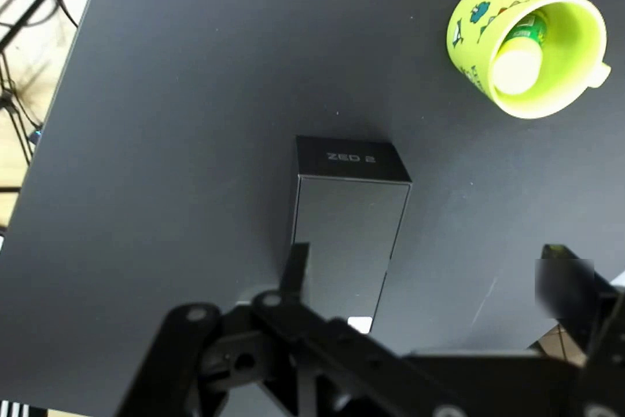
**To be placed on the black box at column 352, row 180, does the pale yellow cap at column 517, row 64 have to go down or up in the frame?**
down

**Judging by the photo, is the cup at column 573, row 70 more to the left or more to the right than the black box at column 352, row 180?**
right

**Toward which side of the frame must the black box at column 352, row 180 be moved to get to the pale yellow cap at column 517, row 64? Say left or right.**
right

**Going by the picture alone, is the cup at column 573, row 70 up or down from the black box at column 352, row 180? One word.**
up

